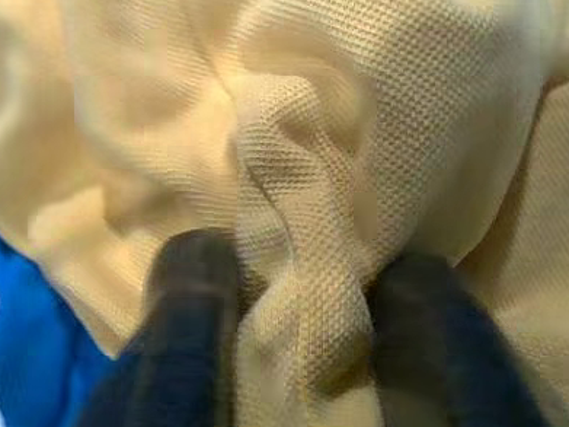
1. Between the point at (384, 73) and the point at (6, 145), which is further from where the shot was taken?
The point at (6, 145).
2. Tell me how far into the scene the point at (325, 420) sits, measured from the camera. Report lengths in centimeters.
7.0 centimetres.
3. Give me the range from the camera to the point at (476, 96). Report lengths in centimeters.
8.1 centimetres.
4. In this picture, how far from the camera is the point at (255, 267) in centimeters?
8.2 centimetres.
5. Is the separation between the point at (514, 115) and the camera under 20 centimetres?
Yep.
